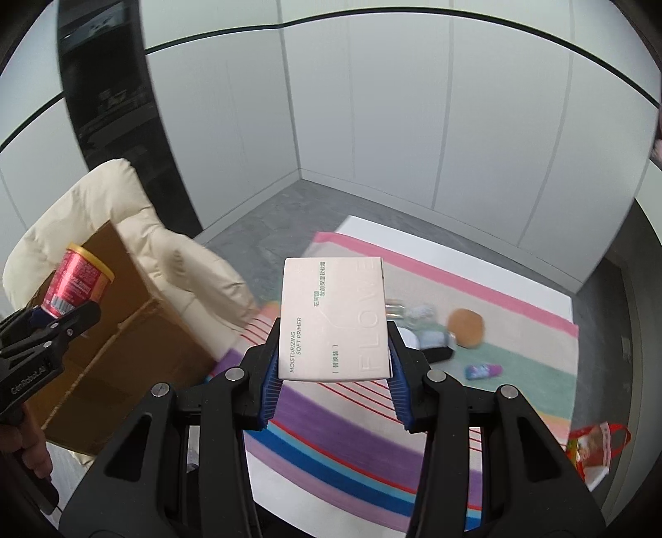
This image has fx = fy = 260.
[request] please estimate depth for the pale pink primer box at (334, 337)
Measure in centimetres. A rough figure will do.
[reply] 9 cm.
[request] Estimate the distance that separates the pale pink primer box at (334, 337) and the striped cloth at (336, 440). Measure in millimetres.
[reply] 262 mm.
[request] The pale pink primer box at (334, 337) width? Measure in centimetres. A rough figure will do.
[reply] 4 cm.
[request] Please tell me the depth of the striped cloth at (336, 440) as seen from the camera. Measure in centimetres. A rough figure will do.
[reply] 26 cm.
